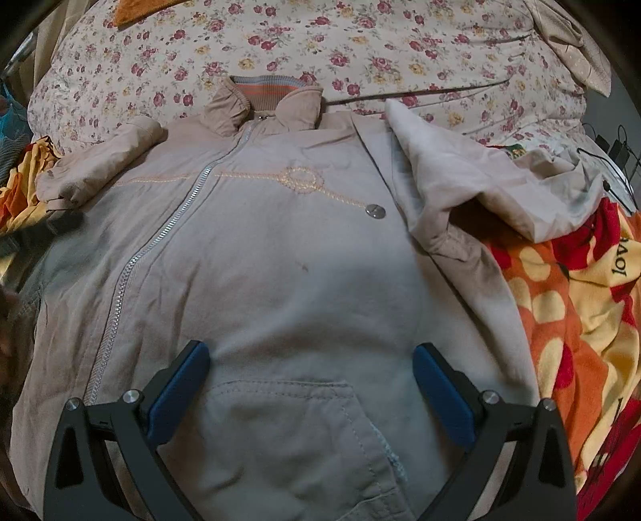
the depth at point x=352, y=446? Roughly is fine. Tell me briefly. Answer: I'd say 7 cm.
Where in the image can you see a beige jacket? Answer absent if you can't see it. Answer: x=281, y=248
Could you estimate how far point x=304, y=312 is from the camera? Roughly is fine. Tell me briefly. Answer: I'd estimate 11 cm.
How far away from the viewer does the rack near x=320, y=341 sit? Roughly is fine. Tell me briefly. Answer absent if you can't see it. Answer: absent
